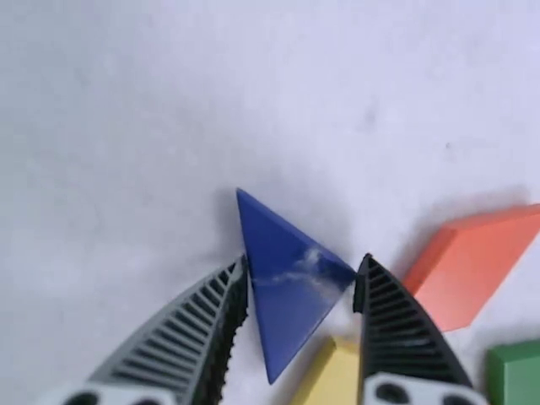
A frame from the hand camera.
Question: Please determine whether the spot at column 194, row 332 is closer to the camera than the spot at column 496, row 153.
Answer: yes

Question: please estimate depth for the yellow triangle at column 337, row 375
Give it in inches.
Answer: about 5.0 inches

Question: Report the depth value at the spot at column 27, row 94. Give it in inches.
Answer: about 4.5 inches

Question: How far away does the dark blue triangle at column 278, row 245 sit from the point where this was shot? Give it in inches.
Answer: about 4.5 inches

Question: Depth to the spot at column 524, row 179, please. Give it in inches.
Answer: about 5.0 inches

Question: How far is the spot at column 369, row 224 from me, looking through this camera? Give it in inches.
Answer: about 5.0 inches

